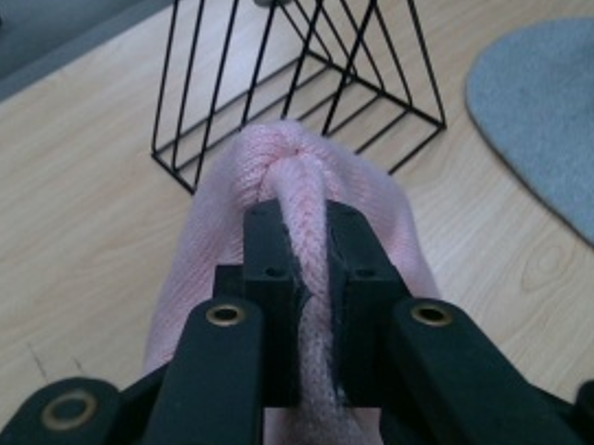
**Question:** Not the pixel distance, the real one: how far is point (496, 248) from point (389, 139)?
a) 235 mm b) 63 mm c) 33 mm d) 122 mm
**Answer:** d

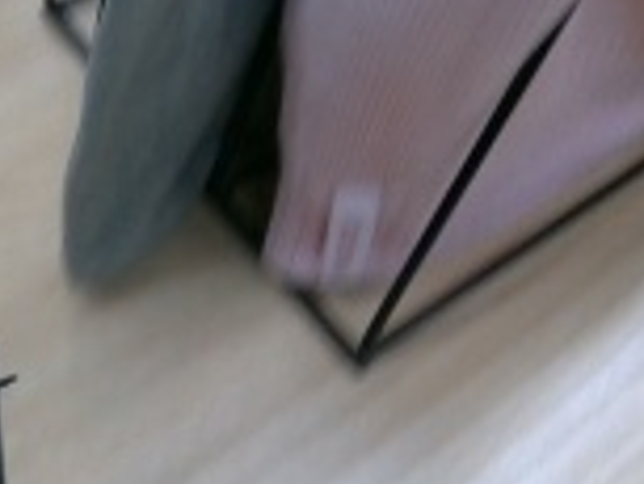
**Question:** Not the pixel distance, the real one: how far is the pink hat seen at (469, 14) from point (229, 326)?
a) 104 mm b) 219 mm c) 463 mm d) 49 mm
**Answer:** a

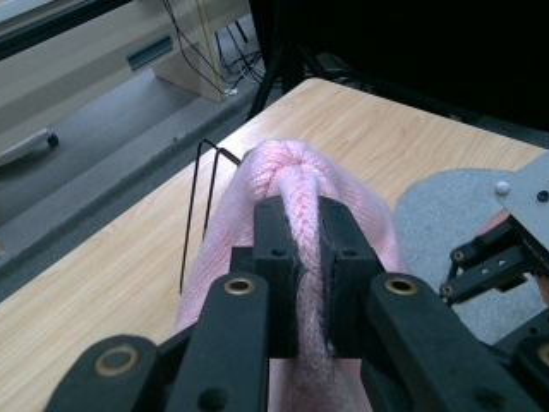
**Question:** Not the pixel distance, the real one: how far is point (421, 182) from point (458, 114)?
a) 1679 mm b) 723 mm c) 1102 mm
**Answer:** c

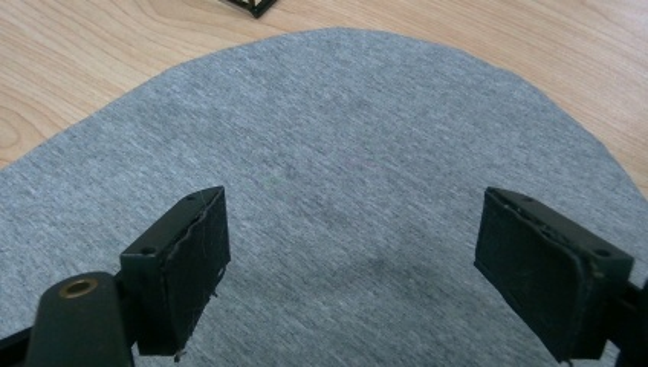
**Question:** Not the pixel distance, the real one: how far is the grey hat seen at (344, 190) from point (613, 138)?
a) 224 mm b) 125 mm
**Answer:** b

